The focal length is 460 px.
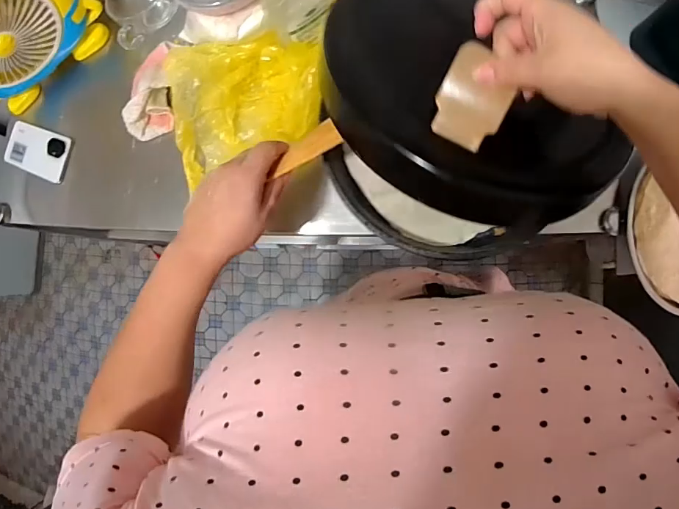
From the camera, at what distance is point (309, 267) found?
1350mm

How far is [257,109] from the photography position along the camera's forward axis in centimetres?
55.3

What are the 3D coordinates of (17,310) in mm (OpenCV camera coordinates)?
(-1313, 269, 1494)

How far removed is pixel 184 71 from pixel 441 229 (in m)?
0.363

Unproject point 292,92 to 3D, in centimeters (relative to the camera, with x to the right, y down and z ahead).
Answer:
(-6.1, -19.6, 53.0)

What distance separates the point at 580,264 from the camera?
131.8 centimetres

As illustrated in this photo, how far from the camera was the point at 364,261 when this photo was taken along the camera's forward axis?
1387mm

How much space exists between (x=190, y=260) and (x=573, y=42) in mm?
327

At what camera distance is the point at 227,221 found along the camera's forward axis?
373mm

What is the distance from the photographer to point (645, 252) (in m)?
0.483

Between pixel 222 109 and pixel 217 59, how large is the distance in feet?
0.205

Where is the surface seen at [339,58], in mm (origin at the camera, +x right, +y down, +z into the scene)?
(-3, -146, 318)

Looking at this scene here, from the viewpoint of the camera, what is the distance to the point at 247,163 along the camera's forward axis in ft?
1.254

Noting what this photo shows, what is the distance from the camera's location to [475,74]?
28.1 centimetres

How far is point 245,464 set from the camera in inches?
8.18
